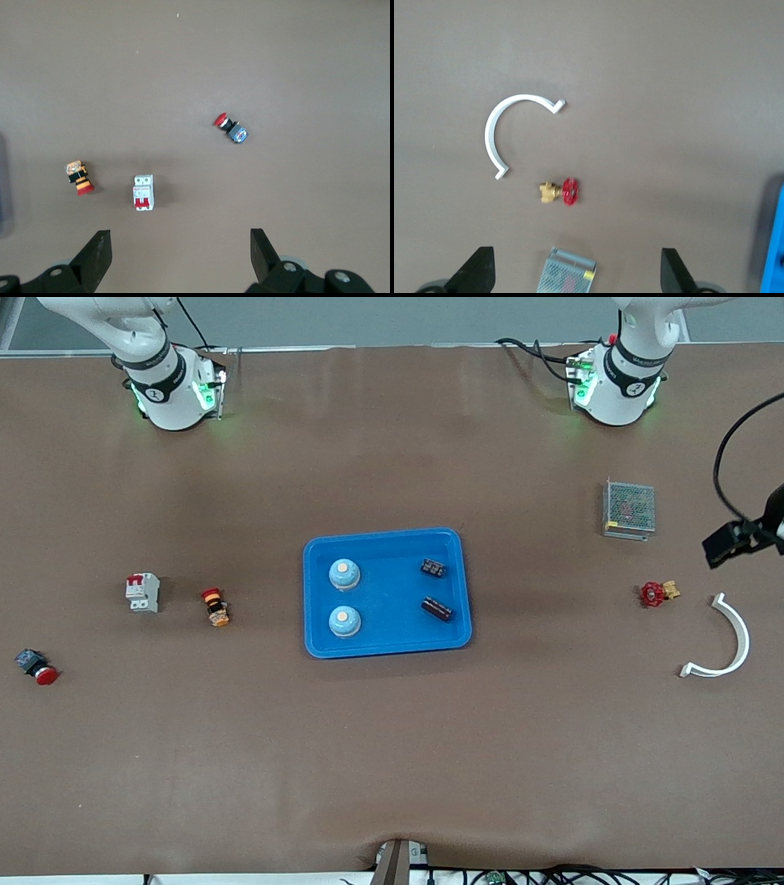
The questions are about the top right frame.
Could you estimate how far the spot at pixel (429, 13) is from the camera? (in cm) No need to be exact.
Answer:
56 centimetres
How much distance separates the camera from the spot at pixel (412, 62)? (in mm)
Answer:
573 millimetres
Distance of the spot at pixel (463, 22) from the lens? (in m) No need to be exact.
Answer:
0.55 metres
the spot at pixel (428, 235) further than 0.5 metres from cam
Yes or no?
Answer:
Yes
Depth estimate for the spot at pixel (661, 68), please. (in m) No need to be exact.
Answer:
0.52 metres
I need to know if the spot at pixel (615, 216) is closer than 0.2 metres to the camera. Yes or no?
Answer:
No
